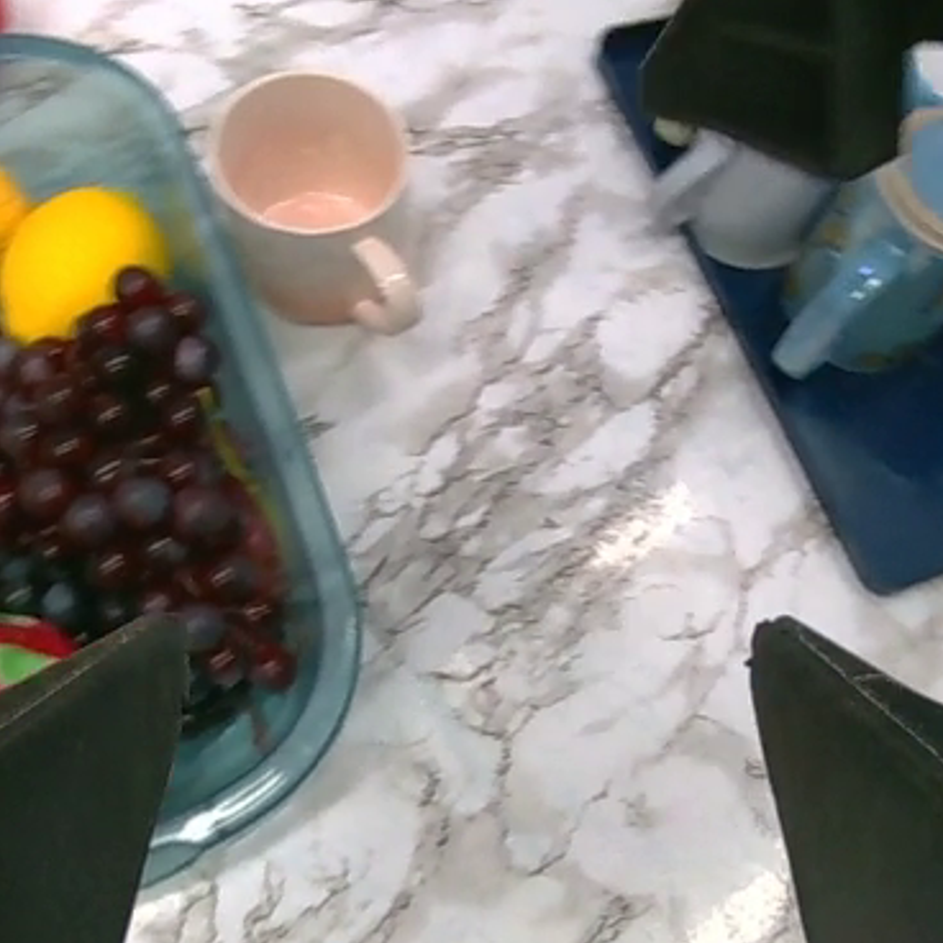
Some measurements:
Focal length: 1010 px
> Turning the photo upside down by flipping it top to bottom, on which side would the light blue faceted mug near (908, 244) appear, right or left?
right
> After turning this image 90 degrees to the left, is the light blue faceted mug in the top or bottom half?
top
> Which vertical line of a 3x3 composition grid lies closer to the dark blue tray near (916, 500): right or left?
right
> A puck slides from the dark blue tray near (916, 500) horizontally toward the right border of the image. Will it go over the image's central vertical line?
no
